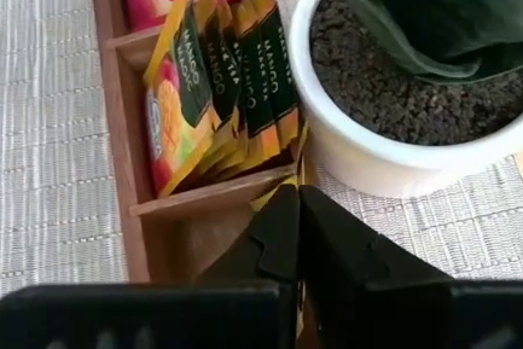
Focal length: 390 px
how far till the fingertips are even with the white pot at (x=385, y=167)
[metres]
About 0.021 metres.
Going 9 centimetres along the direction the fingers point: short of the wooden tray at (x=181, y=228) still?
No.
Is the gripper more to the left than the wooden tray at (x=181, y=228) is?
No.
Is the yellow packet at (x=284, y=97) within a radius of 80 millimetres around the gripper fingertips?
Yes.
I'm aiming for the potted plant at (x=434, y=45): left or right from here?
Right.
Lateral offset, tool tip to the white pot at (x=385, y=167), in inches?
Right by 1.1 inches.
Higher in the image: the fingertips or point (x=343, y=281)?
The fingertips.
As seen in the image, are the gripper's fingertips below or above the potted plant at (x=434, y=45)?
Below.
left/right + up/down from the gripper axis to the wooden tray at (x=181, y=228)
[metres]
Left by 0.050 metres, down by 0.051 metres.
